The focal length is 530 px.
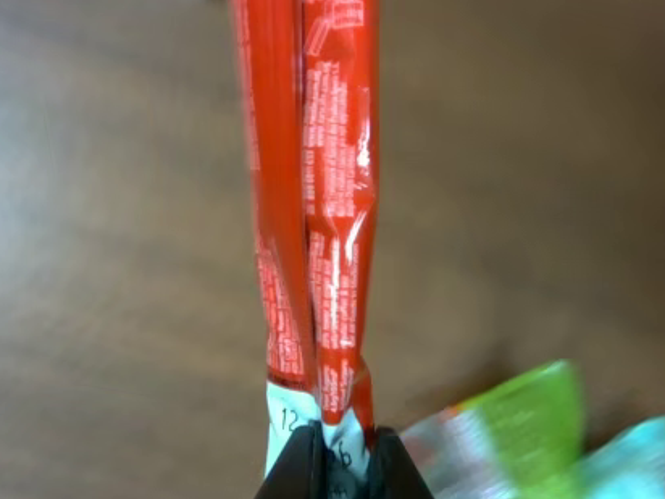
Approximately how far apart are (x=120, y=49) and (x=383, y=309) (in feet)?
0.712

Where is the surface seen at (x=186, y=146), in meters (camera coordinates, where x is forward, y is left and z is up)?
(0.307, 0.084, 0.060)

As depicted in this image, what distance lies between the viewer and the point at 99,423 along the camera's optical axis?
0.882ft

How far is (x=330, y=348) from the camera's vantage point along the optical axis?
0.082 m

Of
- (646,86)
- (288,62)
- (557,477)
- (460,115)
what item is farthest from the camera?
(646,86)

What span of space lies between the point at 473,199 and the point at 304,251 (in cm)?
27.4

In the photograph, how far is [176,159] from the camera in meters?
0.304

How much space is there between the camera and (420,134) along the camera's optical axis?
1.114 ft

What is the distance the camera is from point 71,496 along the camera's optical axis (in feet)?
0.852

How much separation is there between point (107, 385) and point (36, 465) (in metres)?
0.049

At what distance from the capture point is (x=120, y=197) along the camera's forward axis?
0.294 m

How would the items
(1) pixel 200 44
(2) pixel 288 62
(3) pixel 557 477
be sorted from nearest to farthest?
1. (2) pixel 288 62
2. (3) pixel 557 477
3. (1) pixel 200 44

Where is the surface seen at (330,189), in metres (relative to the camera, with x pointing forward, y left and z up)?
(0.081, 0.000, 0.009)

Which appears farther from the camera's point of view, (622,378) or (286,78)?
(622,378)

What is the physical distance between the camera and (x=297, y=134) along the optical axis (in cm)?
8.2

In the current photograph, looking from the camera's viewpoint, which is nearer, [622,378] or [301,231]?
[301,231]

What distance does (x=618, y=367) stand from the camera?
0.336 m

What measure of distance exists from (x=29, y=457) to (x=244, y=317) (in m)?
0.125

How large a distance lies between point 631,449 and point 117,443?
0.304 m

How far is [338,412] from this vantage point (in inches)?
3.19

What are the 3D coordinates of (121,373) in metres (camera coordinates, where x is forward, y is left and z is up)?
(0.276, 0.110, -0.065)

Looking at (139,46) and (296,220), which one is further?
(139,46)

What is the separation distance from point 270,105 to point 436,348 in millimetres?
255
